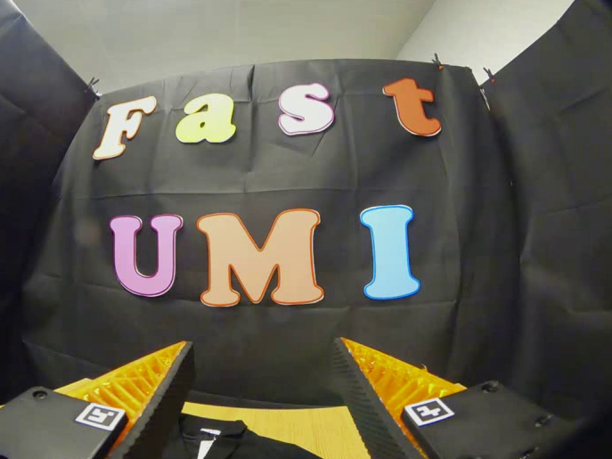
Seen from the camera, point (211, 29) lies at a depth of 168.7 cm.
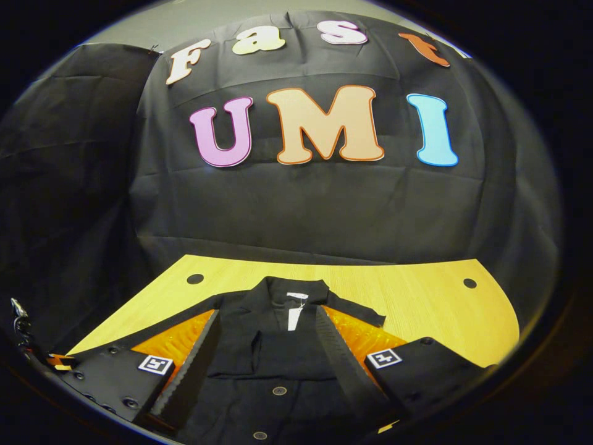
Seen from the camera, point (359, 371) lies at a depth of 6.5 cm.
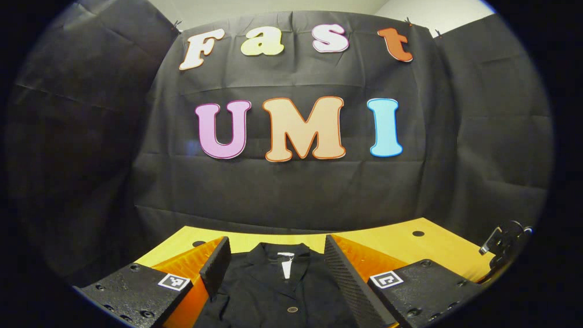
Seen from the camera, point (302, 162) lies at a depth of 75.4 cm.
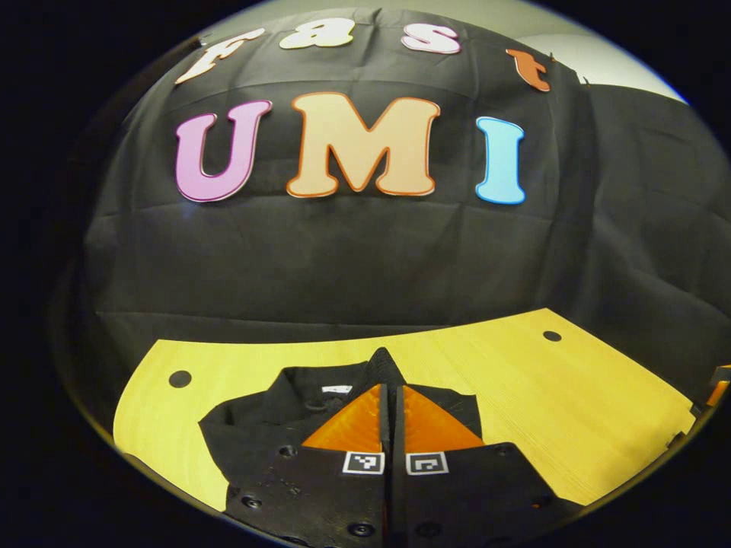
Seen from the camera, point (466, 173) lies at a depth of 49.9 cm.
